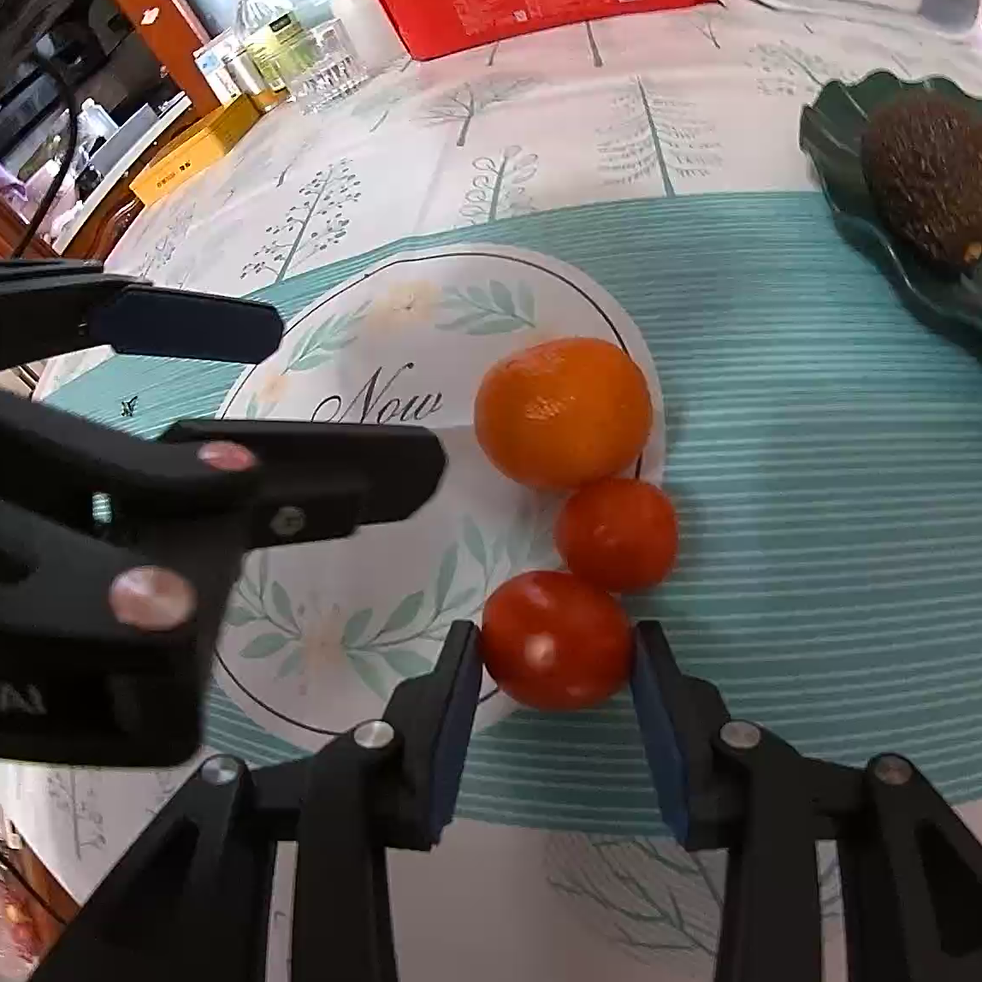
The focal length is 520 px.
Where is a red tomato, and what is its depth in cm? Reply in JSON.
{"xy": [617, 534], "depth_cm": 11.7}
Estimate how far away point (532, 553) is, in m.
0.146
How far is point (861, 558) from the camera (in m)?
0.122
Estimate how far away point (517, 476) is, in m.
0.129
